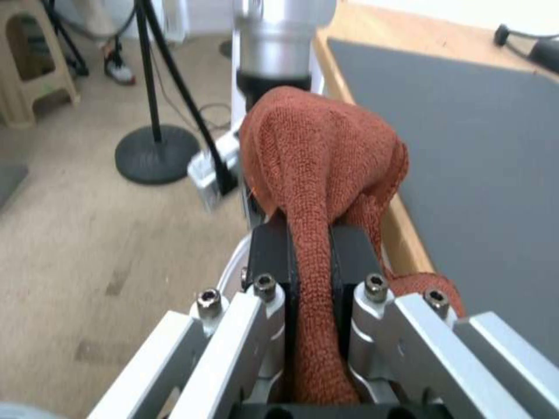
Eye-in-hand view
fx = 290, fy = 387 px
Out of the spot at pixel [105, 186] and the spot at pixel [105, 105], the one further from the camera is the spot at pixel [105, 105].
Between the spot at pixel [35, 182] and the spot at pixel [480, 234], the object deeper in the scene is the spot at pixel [35, 182].
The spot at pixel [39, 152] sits 1.54 m from the camera.
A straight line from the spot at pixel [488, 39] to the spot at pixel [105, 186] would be 1.57 m long.
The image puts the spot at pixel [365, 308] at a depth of 0.08 m.
